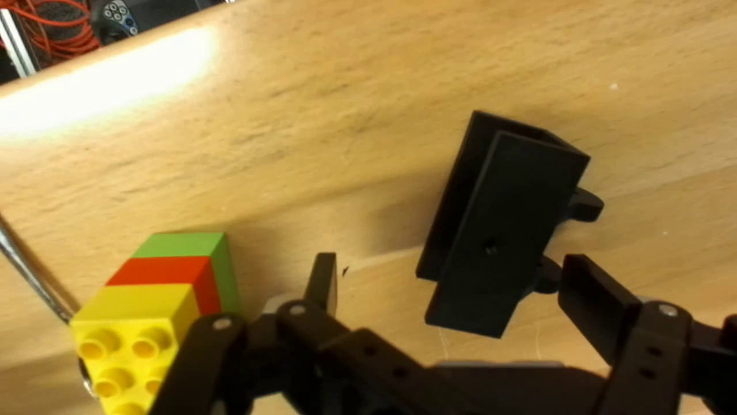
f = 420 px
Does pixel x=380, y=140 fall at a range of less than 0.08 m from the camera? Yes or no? No.
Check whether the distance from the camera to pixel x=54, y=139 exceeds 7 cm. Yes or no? Yes.
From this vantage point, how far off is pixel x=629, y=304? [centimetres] 12.4 cm or so.
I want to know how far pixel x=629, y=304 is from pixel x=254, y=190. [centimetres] About 13.7 cm, straight-line.
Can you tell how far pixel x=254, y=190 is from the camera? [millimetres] Close to 172 mm.
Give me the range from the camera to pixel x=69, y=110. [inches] Pixel x=69, y=110 sits about 6.2 in away.
